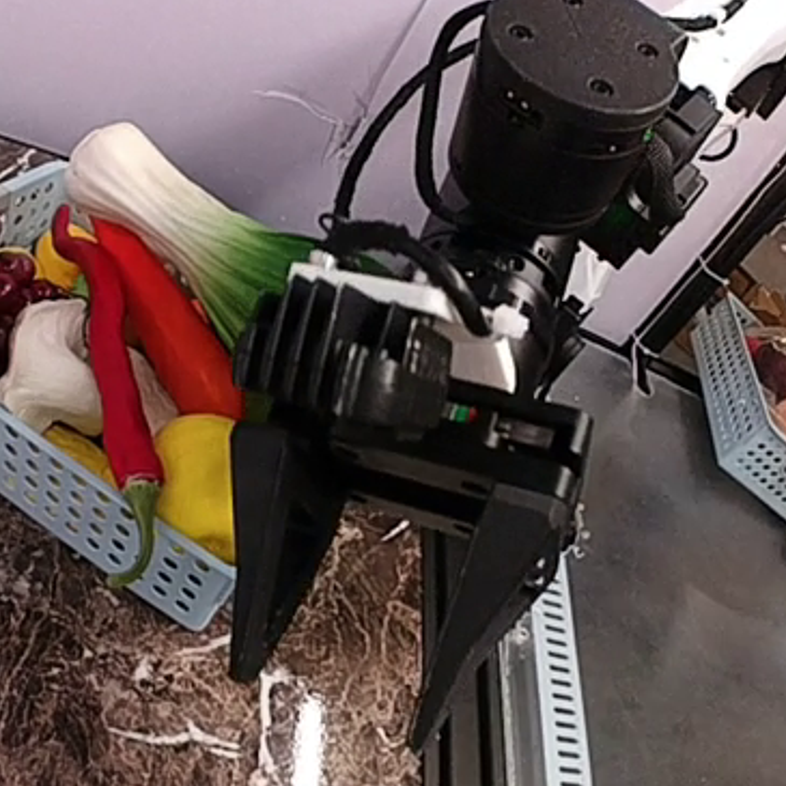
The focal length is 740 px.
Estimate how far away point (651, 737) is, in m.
0.492
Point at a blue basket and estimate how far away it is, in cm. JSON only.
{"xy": [13, 459], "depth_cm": 35.4}
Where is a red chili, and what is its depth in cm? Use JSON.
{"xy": [192, 362], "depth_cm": 40.6}
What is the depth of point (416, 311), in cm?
14.5
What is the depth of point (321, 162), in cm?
70.6
